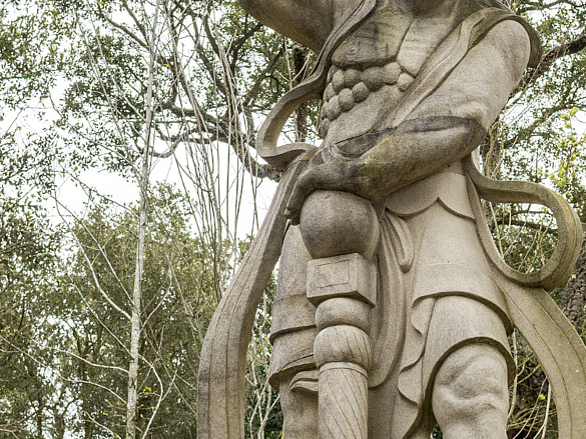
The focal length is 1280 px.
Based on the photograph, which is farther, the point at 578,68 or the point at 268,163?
the point at 578,68

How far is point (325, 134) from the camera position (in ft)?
13.8

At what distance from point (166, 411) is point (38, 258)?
2.99 metres

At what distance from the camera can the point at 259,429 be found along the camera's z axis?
1149 centimetres

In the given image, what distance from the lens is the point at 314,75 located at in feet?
14.1

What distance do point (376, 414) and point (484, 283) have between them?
0.51 m

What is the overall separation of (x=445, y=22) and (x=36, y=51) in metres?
15.2

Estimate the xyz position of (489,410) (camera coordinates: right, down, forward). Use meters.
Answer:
(0.55, 0.54, 3.61)

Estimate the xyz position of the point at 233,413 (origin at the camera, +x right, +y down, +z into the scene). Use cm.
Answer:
(-18, 61, 406)

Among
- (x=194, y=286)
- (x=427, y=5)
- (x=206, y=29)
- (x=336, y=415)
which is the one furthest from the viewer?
(x=194, y=286)

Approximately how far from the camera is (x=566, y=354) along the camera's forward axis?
3906 millimetres

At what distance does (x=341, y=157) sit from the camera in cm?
380

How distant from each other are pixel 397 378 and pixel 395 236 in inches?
17.3

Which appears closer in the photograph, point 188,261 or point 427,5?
point 427,5

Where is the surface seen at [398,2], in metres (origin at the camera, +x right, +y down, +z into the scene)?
(0.35, -0.73, 4.26)

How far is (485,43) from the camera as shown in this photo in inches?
162

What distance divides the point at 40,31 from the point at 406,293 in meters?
15.7

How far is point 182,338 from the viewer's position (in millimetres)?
19779

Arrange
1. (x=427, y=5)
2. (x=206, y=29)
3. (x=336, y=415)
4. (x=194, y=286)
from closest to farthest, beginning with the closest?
(x=336, y=415)
(x=427, y=5)
(x=206, y=29)
(x=194, y=286)

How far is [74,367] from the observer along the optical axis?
2048 cm

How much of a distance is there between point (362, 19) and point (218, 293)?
9.43 metres

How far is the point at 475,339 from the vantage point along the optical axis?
369 centimetres
